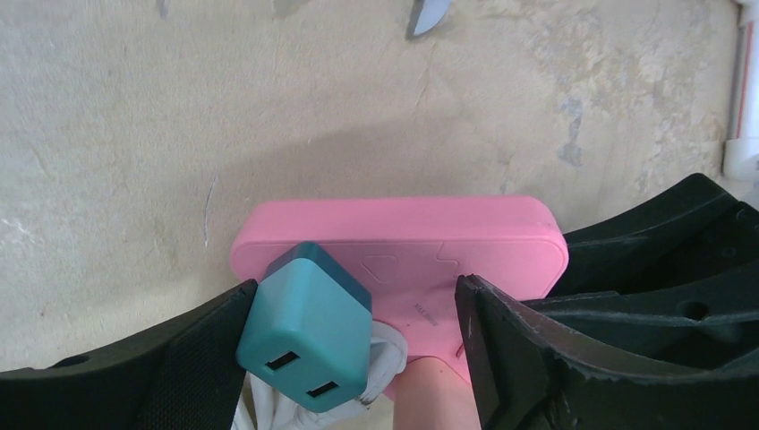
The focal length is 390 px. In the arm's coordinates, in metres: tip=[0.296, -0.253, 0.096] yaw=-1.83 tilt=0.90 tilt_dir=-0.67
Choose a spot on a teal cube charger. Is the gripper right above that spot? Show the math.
Teal cube charger: pixel (304, 327)
Going straight down, the gripper lands at: (364, 281)
Gap right in the picture ≈ -0.030 m
Gap up in the picture ≈ -0.006 m
Picture right, in the arm's axes = (cos(yaw), sin(yaw)) = (cos(-1.83), sin(-1.83)) = (-0.256, -0.967)
Picture up, in the arm's axes = (-sin(yaw), cos(yaw)) = (0.967, -0.256)
Move = gap right · picture right + gap up · picture up = -0.030 · (-0.256, -0.967) + (-0.006) · (0.967, -0.256) = (0.002, 0.031) m
Target = tip + move = (0.296, -0.253) + (0.002, 0.031) = (0.298, -0.222) m
Distance to move = √(0.002² + 0.031²) = 0.031 m
Lined up (within 0.02 m)? 0.031 ≥ 0.02, so no
